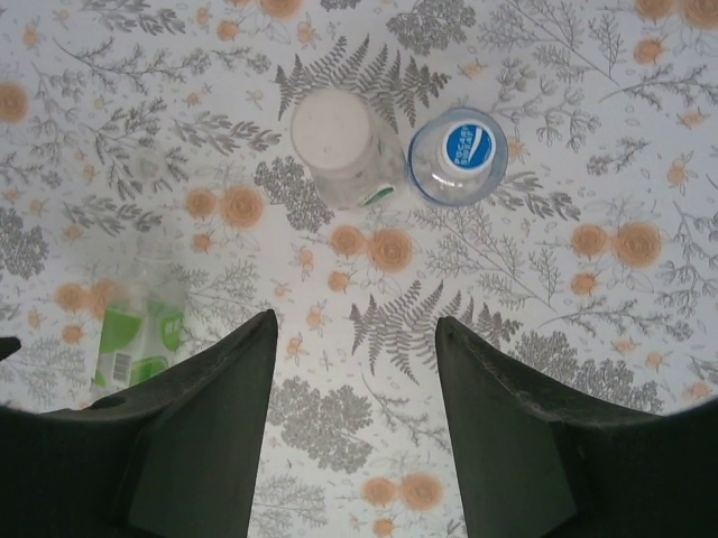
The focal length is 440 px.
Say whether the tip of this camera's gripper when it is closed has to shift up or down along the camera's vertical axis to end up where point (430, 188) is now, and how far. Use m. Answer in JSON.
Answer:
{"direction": "up", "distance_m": 0.069}

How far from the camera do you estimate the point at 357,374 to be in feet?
1.39

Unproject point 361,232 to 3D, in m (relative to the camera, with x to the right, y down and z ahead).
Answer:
(0.001, -0.032, 0.410)

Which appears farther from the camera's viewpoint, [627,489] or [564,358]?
[564,358]

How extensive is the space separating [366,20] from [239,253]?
0.798 feet

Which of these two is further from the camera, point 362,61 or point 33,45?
point 33,45

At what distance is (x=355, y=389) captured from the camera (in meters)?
0.43

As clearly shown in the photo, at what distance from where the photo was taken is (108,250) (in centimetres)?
44.2

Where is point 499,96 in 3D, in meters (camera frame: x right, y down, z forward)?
(0.121, -0.150, 0.385)

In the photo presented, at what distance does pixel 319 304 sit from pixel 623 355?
0.28 meters

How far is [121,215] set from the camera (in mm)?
436

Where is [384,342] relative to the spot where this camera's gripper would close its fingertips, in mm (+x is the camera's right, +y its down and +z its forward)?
(24, 52, 269)

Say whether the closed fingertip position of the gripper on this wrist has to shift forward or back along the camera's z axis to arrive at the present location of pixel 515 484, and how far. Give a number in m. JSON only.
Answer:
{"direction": "back", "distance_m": 0.076}

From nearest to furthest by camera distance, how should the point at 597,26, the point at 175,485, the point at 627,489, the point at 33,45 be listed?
the point at 627,489 → the point at 175,485 → the point at 597,26 → the point at 33,45

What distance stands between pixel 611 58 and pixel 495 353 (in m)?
0.38

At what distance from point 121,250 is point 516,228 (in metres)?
0.38

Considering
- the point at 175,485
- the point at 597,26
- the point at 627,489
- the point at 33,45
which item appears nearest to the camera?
the point at 627,489

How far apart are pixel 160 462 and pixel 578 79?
425 millimetres

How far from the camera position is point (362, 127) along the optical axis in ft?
0.67

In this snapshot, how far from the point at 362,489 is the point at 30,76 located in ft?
1.72

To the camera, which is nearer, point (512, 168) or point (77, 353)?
point (512, 168)

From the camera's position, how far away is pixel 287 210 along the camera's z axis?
0.42 meters

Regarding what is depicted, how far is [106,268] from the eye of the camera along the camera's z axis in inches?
17.47

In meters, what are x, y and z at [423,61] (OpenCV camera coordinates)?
(0.055, -0.183, 0.389)

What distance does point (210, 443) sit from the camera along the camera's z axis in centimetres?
8.4

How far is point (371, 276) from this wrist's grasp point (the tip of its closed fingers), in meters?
0.27

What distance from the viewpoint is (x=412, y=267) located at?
0.41m
